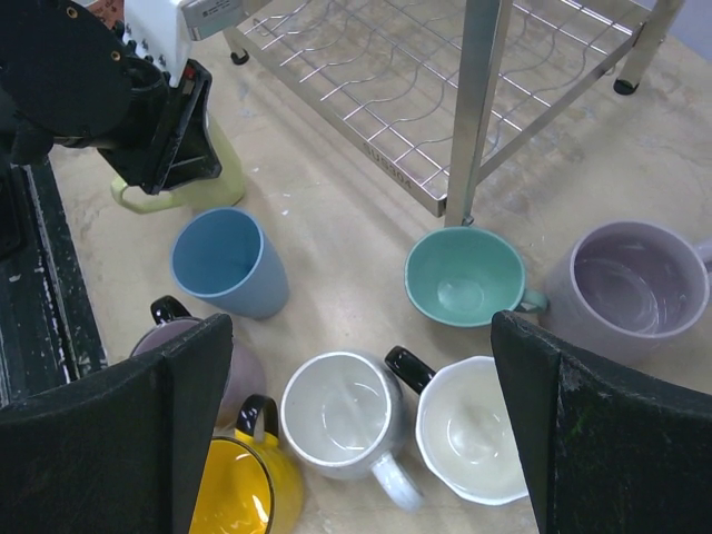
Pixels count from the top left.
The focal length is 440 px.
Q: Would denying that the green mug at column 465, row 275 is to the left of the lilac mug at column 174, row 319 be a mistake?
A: no
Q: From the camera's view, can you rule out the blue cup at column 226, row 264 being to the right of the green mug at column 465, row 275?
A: yes
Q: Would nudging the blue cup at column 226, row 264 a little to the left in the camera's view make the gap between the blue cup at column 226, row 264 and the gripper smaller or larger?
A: larger
